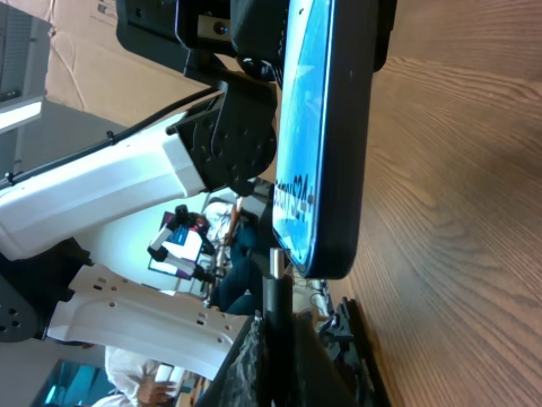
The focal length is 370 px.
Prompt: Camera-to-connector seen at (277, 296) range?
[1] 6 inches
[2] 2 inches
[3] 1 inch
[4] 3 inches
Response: 4

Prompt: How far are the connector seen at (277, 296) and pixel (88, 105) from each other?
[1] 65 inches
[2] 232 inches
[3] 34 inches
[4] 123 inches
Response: 3

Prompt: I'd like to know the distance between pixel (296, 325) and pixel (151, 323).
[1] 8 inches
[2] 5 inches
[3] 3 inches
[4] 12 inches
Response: 4

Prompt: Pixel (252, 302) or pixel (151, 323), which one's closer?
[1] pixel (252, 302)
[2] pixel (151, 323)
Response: 2

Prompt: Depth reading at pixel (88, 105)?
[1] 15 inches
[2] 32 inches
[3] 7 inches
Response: 2

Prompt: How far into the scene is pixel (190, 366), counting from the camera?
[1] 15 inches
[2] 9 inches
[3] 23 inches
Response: 1

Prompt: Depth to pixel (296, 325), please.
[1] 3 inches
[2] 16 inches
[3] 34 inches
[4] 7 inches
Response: 1

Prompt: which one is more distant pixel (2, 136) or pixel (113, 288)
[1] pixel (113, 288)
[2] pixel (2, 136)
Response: 2

